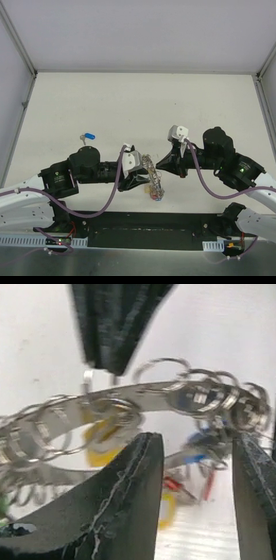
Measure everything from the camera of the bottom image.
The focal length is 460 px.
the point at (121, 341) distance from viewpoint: 16.0 cm
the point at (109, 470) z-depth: 11.1 cm
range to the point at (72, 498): 9.4 cm
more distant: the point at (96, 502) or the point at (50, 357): The point at (50, 357)
